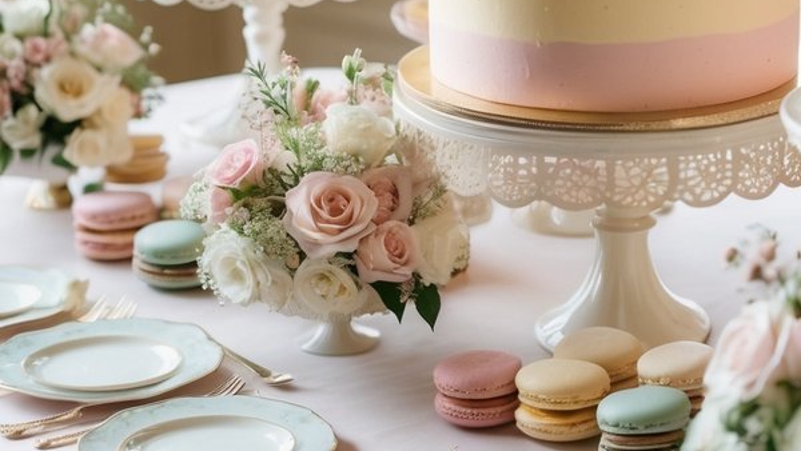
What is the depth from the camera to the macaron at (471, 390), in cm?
212.5
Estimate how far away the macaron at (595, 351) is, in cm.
219.5
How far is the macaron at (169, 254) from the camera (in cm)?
254.5
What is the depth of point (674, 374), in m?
2.125
